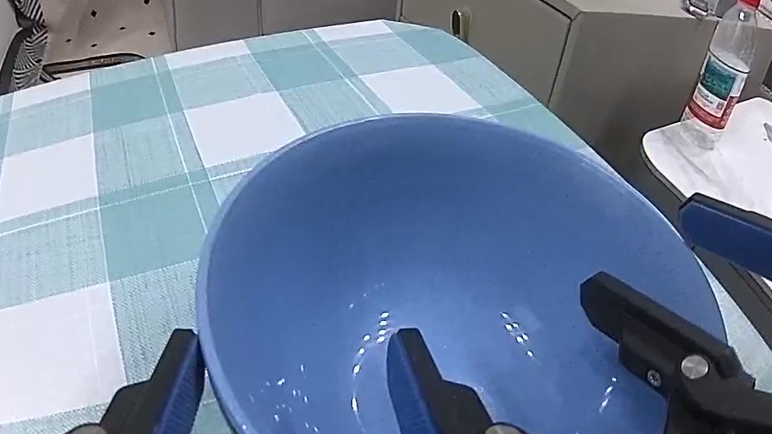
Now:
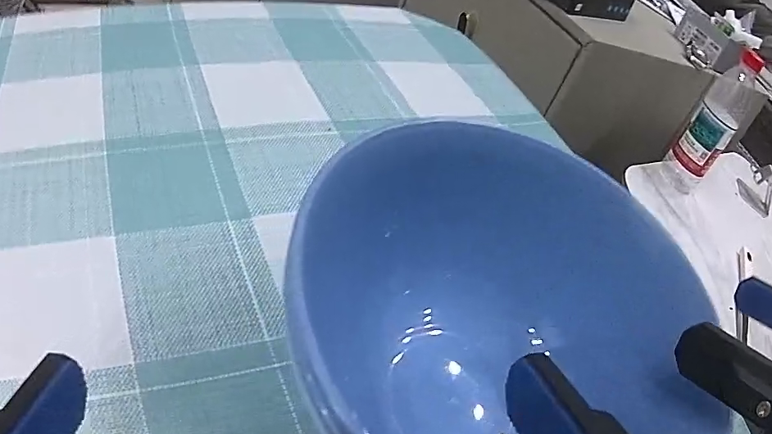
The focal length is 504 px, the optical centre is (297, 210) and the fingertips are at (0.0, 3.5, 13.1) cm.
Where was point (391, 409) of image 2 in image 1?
[355, 413]
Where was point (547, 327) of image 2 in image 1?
[522, 310]
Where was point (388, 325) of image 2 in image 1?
[348, 332]
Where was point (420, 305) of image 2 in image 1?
[378, 307]
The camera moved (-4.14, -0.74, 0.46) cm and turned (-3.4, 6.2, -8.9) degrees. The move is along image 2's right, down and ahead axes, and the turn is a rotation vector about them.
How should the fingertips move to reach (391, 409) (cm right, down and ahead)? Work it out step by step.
In image 1: (355, 413)
Lens distortion: small
Corrected for the turn = (355, 413) rotated by (3.4, -6.2, 8.9) degrees = (271, 381)
Parallax in x = 271 - 391 = -120 px
Pixels from centre = 271 - 297 = -26 px
Depth = (focal length × move right - pixels from centre × move ahead) / parallax = (504 × (-4.14) - (-26) × 0.46) / (-120) = (-2086.56 - (-11.96)) / (-120) = -2074.6 / (-120) = 17.3 cm
Right of the camera ≈ 3.5 cm
Down from the camera ≈ 7.3 cm
Offset = (right, down, depth) - fingertips = (3.5, 7.3, 17.3) - (0.0, 3.5, 13.1) = (3.5, 3.8, 4.2) cm
Between the fingers? no
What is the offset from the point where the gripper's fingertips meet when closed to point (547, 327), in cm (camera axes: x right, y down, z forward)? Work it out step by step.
In image 1: (522, 310)
Lens distortion: too large to triangulate
Depth by eye ≈ 19.6 cm
Right of the camera ≈ 10.9 cm
Down from the camera ≈ 5.1 cm
Offset = (right, down, depth) - fingertips = (10.9, 5.1, 19.6) - (0.0, 3.5, 13.1) = (10.9, 1.6, 6.5) cm
Between the fingers? no
